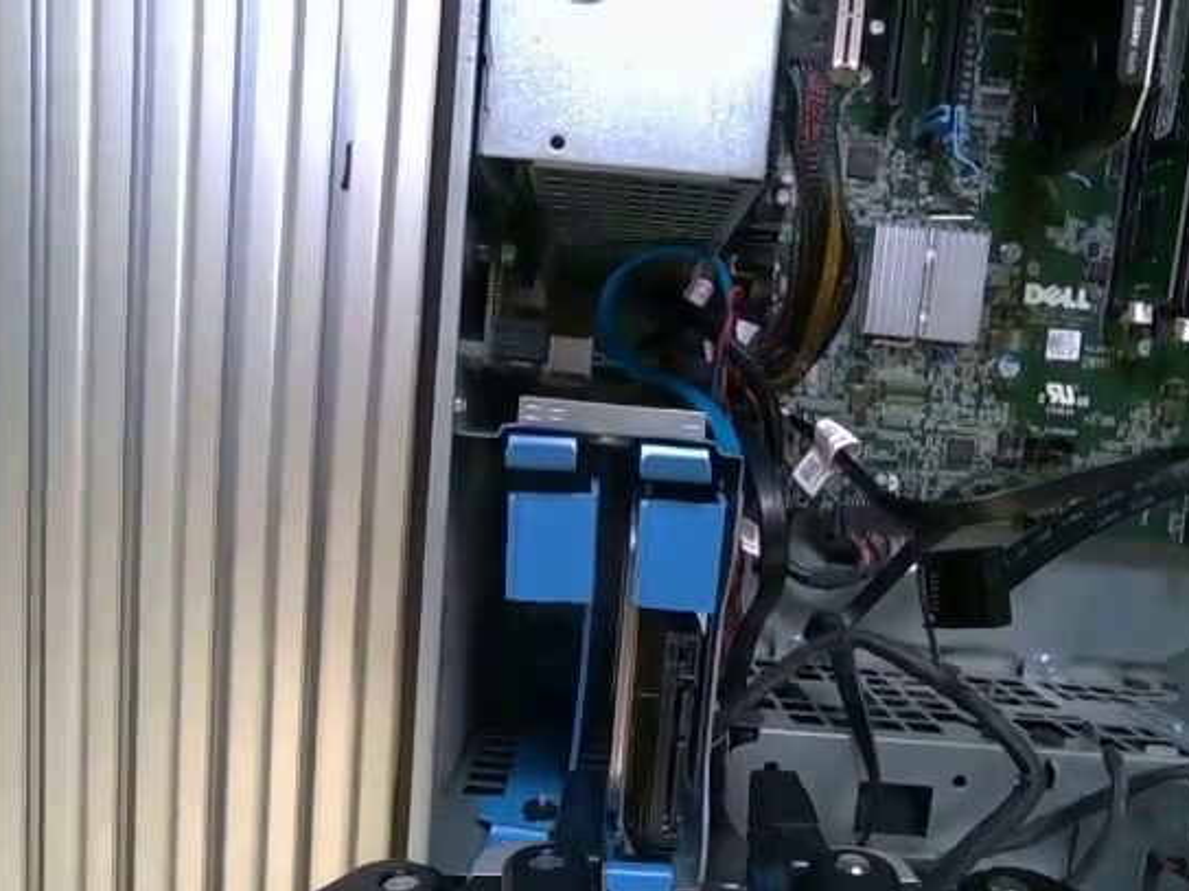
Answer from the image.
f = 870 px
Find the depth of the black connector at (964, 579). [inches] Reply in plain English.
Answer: The camera is separated from the black connector at (964, 579) by 5.9 in.
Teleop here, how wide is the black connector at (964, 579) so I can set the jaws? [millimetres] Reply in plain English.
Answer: The width across the black connector at (964, 579) works out to 14 mm.
